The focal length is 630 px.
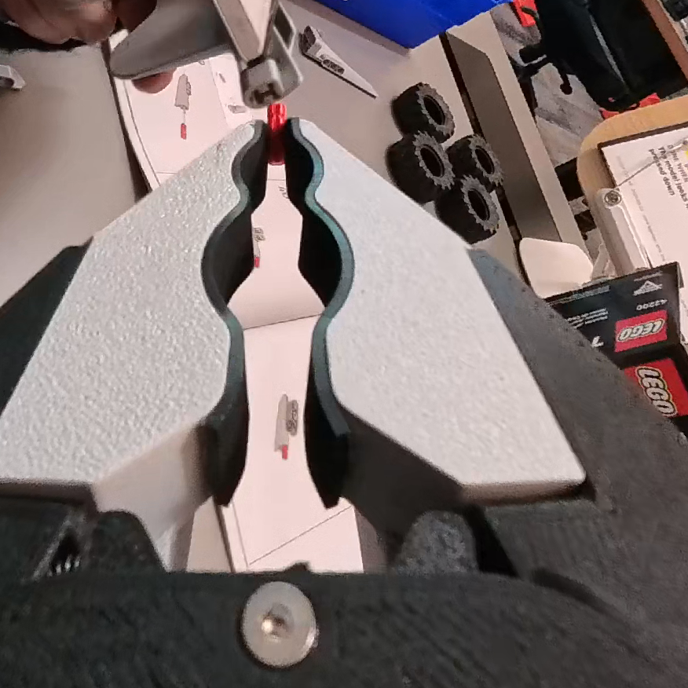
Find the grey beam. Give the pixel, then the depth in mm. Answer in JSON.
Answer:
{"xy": [272, 69], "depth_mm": 138}

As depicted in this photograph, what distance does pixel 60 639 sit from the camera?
0.054 metres

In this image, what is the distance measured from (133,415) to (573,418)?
0.049m

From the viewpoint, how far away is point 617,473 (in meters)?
0.074

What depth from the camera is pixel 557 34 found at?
7.263 ft

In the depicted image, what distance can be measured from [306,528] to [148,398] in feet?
0.874

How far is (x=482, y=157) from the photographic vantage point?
572 millimetres

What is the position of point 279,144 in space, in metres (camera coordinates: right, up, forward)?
(-0.014, 0.043, 0.129)

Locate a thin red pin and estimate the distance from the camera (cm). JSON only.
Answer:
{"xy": [275, 138], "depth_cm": 12.8}

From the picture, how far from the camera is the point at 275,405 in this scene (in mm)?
332

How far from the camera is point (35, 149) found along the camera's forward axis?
26.4 centimetres

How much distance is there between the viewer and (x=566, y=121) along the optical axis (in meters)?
3.376

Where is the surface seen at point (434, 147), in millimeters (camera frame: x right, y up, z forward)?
(73, 163, 498)

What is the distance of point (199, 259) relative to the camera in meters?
0.090
